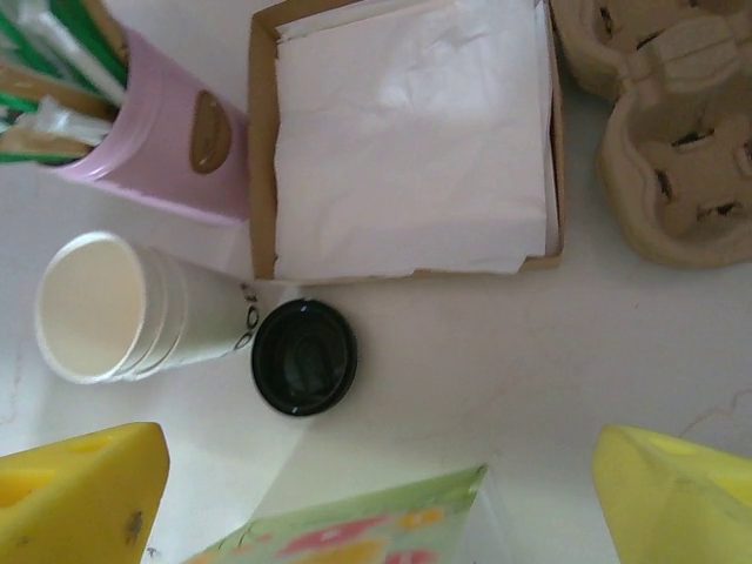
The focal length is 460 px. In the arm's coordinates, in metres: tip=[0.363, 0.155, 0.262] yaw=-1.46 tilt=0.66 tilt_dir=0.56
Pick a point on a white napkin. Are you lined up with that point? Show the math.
White napkin: pixel (411, 143)
Spot straight below the gripper: (490, 370)
Offset right in the picture ≈ -0.047 m
Offset up in the picture ≈ 0.161 m
Picture right, in the arm's axes = (cos(yaw), sin(yaw)) = (cos(-1.46), sin(-1.46)) = (0.111, -0.994)
Picture up, in the arm's axes = (-sin(yaw), cos(yaw)) = (0.994, 0.111)
Move = offset right × picture right + offset up × picture up = -0.047 × (0.111, -0.994) + 0.161 × (0.994, 0.111) = (0.155, 0.065) m
Target = tip + move = (0.363, 0.155) + (0.155, 0.065) = (0.518, 0.220) m
Distance to move = √(0.155² + 0.065²) = 0.168 m
Lined up (within 0.02 m)? 0.168 ≥ 0.02, so no
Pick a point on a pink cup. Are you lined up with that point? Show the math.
Pink cup: pixel (173, 153)
Spot straight below the gripper: (490, 370)
Offset right in the picture ≈ -0.189 m
Offset up in the picture ≈ 0.143 m
Picture right, in the arm's axes = (cos(yaw), sin(yaw)) = (cos(-1.46), sin(-1.46)) = (0.111, -0.994)
Picture up, in the arm's axes = (-sin(yaw), cos(yaw)) = (0.994, 0.111)
Move = offset right × picture right + offset up × picture up = -0.189 × (0.111, -0.994) + 0.143 × (0.994, 0.111) = (0.121, 0.204) m
Target = tip + move = (0.363, 0.155) + (0.121, 0.204) = (0.484, 0.359) m
Distance to move = √(0.121² + 0.204²) = 0.237 m
Lined up (within 0.02 m)? 0.237 ≥ 0.02, so no
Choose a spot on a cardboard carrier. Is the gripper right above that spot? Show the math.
Cardboard carrier: pixel (672, 59)
Spot straight below the gripper: (490, 370)
Offset right in the picture ≈ 0.104 m
Offset up in the picture ≈ 0.166 m
Picture right, in the arm's axes = (cos(yaw), sin(yaw)) = (cos(-1.46), sin(-1.46)) = (0.111, -0.994)
Picture up, in the arm's axes = (-sin(yaw), cos(yaw)) = (0.994, 0.111)
Move = offset right × picture right + offset up × picture up = 0.104 × (0.111, -0.994) + 0.166 × (0.994, 0.111) = (0.177, -0.085) m
Target = tip + move = (0.363, 0.155) + (0.177, -0.085) = (0.540, 0.070) m
Distance to move = √(0.177² + (-0.085)²) = 0.196 m
Lined up (within 0.02 m)? 0.196 ≥ 0.02, so no
